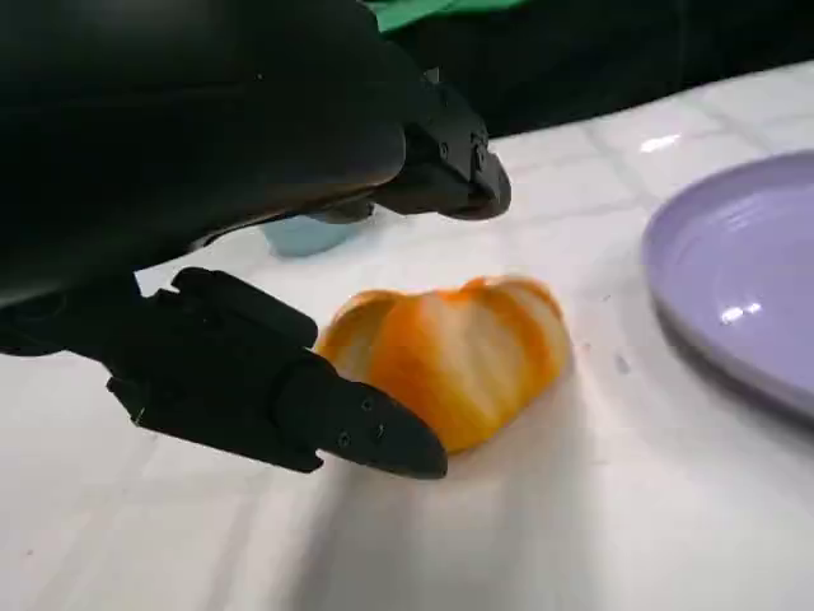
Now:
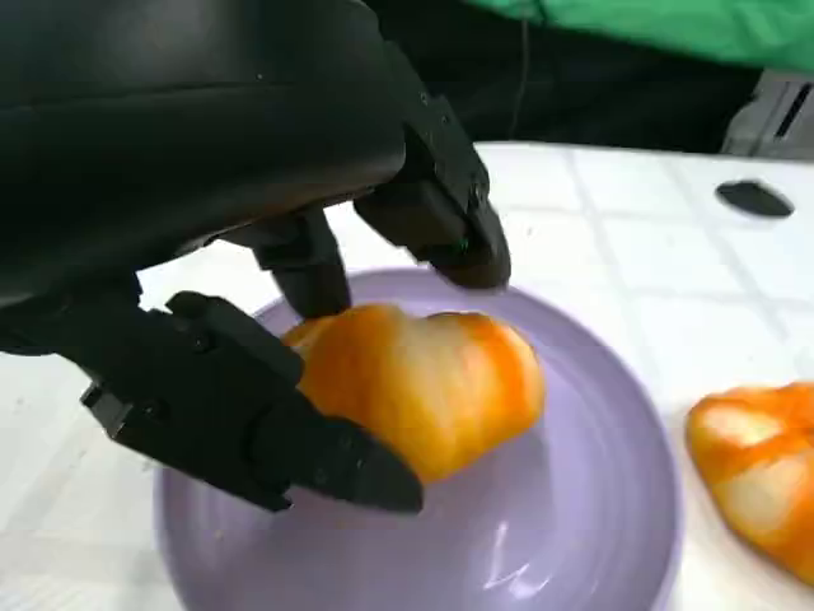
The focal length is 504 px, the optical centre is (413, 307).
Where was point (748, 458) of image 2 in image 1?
out of view
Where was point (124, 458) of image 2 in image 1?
[608, 378]
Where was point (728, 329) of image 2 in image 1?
out of view
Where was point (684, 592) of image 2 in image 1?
out of view
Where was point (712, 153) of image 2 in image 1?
out of view
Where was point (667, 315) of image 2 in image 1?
out of view
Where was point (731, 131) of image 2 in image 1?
out of view
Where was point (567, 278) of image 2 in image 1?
out of view
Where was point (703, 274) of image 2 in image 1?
out of view
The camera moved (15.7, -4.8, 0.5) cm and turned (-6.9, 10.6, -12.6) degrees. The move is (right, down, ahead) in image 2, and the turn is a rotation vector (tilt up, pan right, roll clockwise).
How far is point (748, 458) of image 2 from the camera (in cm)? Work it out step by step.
Match in image 1: out of view, so can't triangulate
Depth by eye ≈ 19.5 cm
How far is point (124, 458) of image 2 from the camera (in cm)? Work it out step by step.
Match in image 1: (608, 378)
Lens distortion: small
Without the rotation = (608, 378) rotated by (6.9, -10.6, 12.6) degrees = (493, 344)
Parallax in x = 493 - 124 = 369 px
Pixels from centre = 493 - 413 = 80 px
Depth = (focal length · move right - pixels from centre · move ahead) / parallax = (504 · 15.7 - 80 · 0.5) / 369 = (7912.8 - 40) / 369 = 7872.8 / 369 = 21.3 cm
